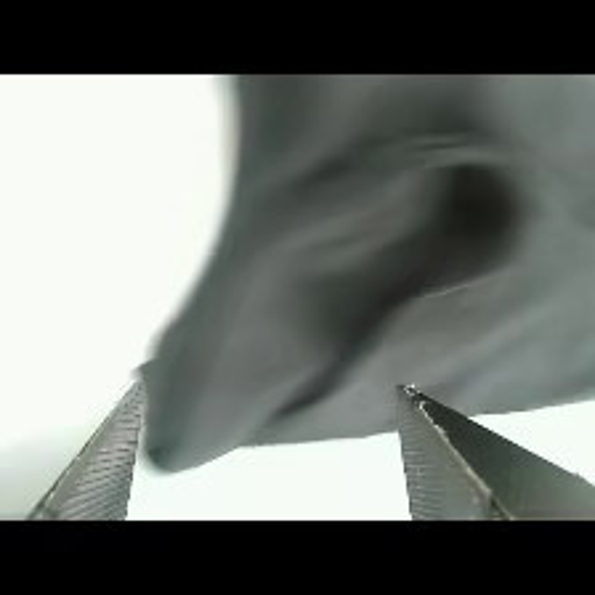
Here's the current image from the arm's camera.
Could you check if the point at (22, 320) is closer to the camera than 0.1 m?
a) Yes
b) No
b
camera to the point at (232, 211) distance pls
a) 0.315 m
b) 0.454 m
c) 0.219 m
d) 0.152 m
c
